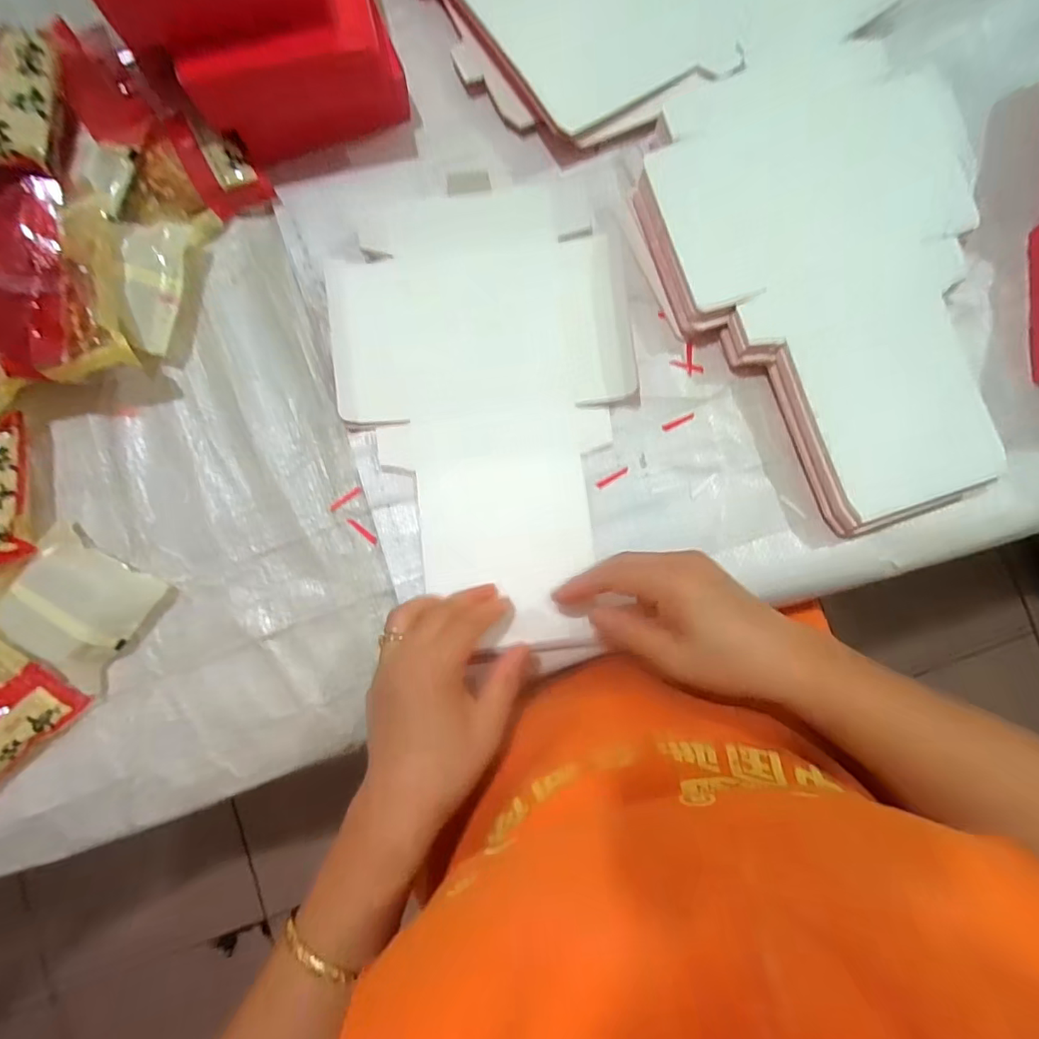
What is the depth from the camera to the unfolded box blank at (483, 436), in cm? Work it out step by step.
Edges: (476, 193), (543, 649)
True size across the view ≈ 34.9 cm
Apparent size = √((543 − 476)² + (649 − 193)²) = 461 px
Focal length ≈ 530 px
Distance from the camera = focal length × true size ÷ apparent size = 530 × 34.9 ÷ 461 = 40.1 cm
